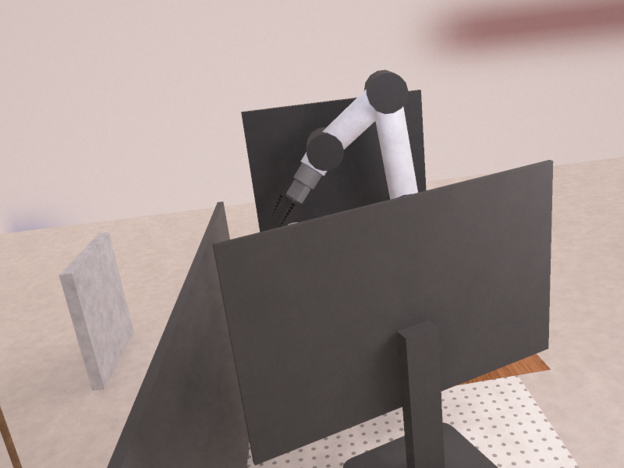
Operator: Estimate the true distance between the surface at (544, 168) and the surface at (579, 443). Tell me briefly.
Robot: About 176.2 centimeters.
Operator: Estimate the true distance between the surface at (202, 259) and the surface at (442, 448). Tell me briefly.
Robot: About 76.4 centimeters.
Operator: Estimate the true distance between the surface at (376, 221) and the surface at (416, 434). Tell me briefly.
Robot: About 34.5 centimeters.
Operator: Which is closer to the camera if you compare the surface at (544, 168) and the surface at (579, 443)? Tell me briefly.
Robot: I'd say the surface at (544, 168).
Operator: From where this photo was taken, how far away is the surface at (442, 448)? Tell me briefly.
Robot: 90.8 centimeters, roughly.
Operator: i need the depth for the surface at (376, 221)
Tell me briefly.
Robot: The depth is 77.7 centimeters.
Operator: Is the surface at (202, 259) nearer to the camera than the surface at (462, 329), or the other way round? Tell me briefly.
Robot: The surface at (462, 329), by the look of it.
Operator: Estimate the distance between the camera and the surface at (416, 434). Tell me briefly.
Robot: That's 87.7 centimeters.
